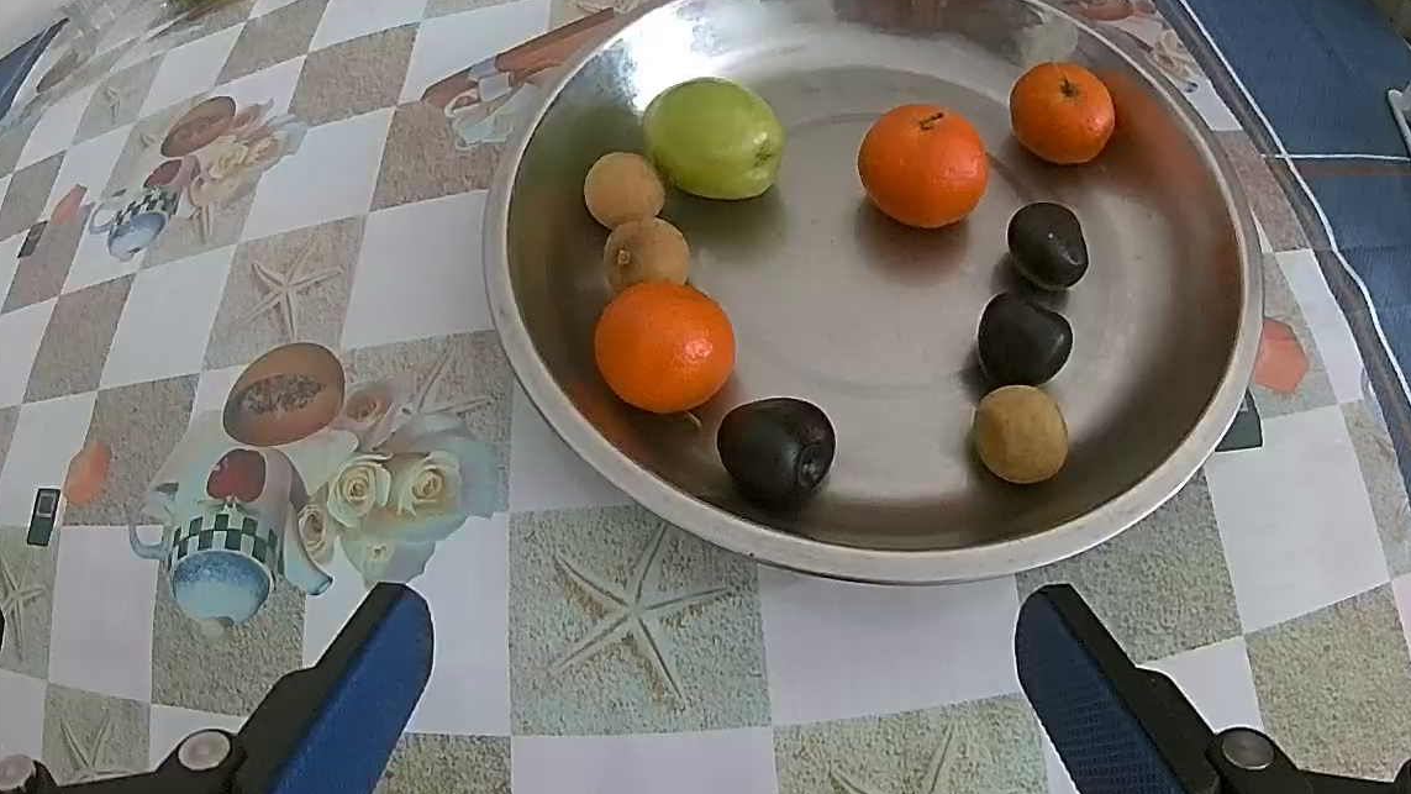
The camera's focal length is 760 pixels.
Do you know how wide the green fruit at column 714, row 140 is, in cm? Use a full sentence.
The width across the green fruit at column 714, row 140 works out to 4.4 cm.
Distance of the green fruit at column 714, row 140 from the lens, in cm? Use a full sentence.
The z-distance from the camera to the green fruit at column 714, row 140 is 21.9 cm.
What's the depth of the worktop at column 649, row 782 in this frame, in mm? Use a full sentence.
The depth of the worktop at column 649, row 782 is 166 mm.
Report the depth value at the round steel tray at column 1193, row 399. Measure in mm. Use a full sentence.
The range from the camera to the round steel tray at column 1193, row 399 is 172 mm.
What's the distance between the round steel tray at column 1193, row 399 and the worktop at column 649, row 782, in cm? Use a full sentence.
In the real scene, the round steel tray at column 1193, row 399 and the worktop at column 649, row 782 are separated by 17.0 cm, point to point.
